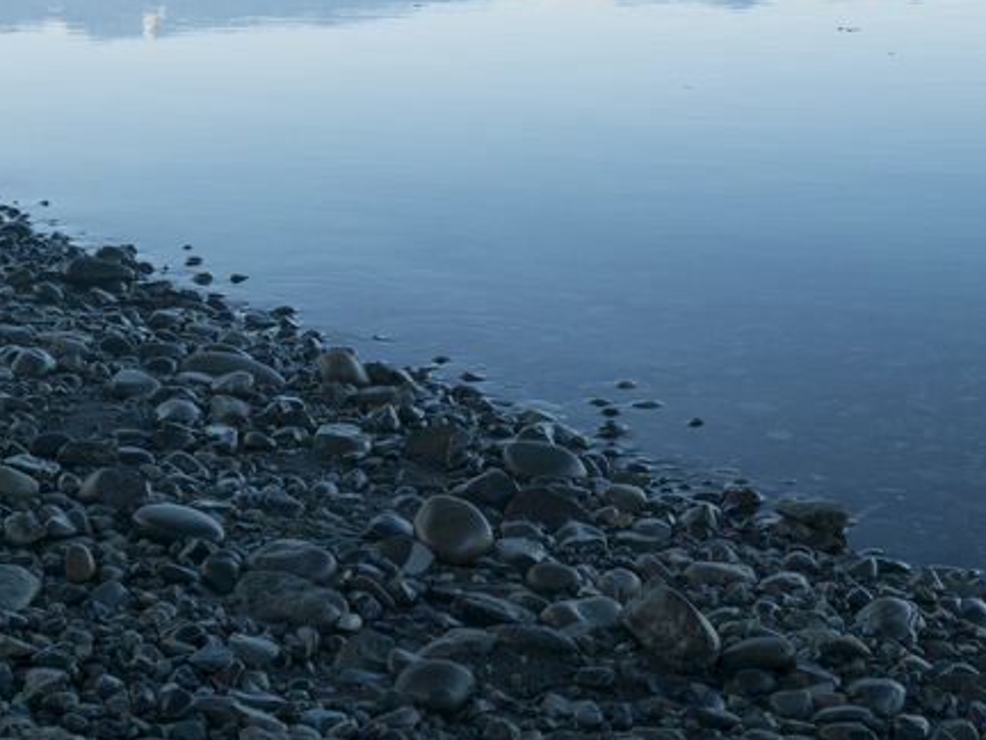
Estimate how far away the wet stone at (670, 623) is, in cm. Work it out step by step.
Edge pixels: (636, 596), (709, 669)
Physical size ≈ 33.7 cm
Size in pixels = √((709 - 636)² + (669 - 596)²) = 103 px
Focal length ≈ 1520 px
Depth = focal length · physical size / size in pixels = 1520 · 33.7 / 103 = 497.3 cm
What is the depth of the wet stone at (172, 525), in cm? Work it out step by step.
Edge pixels: (132, 522), (221, 523)
Physical size ≈ 32.8 cm
Size in pixels = √((221 - 132)² + (523 - 522)²) = 89 px
Depth = focal length · physical size / size in pixels = 1520 · 32.8 / 89 = 560.2 cm
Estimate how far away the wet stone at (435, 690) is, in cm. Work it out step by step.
Edge pixels: (395, 686), (475, 686)
Physical size ≈ 24.7 cm
Size in pixels = 475 - 395 = 80 px
Depth = focal length · physical size / size in pixels = 1520 · 24.7 / 80 = 469.3 cm
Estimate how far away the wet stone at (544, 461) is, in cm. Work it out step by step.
Edge pixels: (503, 461), (583, 462)
Physical size ≈ 34.0 cm
Size in pixels = √((583 - 503)² + (462 - 461)²) = 80 px
Depth = focal length · physical size / size in pixels = 1520 · 34.0 / 80 = 646.0 cm
